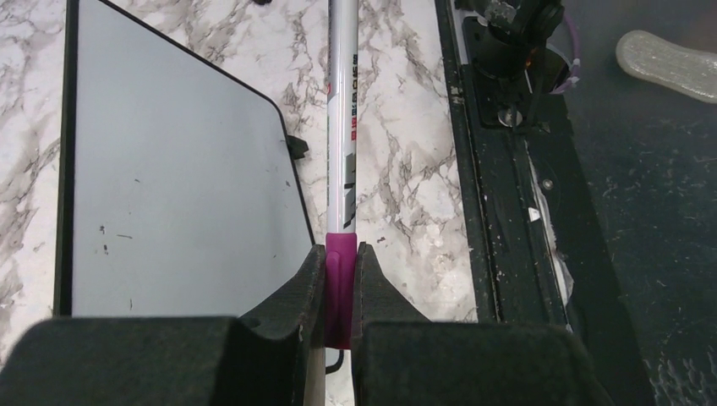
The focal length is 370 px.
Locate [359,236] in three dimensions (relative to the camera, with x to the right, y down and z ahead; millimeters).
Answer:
(-2, 31, 391)

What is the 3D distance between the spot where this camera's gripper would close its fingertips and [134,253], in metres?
0.136

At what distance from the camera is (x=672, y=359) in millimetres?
339

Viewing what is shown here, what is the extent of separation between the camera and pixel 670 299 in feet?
1.192

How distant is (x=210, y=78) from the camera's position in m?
0.345

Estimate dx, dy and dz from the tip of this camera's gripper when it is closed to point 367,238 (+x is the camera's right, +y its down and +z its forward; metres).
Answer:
(0.013, 0.015, 0.242)

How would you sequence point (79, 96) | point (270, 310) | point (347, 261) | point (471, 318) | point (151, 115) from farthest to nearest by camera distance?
point (471, 318)
point (151, 115)
point (79, 96)
point (347, 261)
point (270, 310)

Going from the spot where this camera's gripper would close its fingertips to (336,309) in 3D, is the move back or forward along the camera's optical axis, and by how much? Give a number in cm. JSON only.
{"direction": "back", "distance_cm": 6.6}

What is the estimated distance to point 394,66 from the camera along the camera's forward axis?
1.640 feet

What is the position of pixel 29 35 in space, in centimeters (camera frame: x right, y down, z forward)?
(-47.6, -24.6, 52.0)

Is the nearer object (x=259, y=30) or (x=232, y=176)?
(x=232, y=176)

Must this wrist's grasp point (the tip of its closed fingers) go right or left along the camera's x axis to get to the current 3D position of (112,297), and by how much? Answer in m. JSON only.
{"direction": "left", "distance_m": 0.122}

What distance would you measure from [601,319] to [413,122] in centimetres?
29.4

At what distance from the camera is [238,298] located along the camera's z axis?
0.834ft

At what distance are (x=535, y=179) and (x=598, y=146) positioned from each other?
0.098m

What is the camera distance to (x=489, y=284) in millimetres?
371

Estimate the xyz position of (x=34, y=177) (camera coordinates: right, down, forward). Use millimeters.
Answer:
(-379, -35, 419)

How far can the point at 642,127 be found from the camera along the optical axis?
455mm

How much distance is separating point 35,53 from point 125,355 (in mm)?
679

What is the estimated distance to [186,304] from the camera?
0.721ft

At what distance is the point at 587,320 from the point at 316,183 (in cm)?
31.1

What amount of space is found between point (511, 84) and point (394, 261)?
285 mm

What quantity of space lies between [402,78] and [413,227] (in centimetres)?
21.6

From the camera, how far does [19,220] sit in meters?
0.396

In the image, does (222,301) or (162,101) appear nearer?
(222,301)

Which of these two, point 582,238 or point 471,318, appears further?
point 582,238

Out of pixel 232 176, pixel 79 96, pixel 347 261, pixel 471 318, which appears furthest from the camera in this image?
pixel 471 318
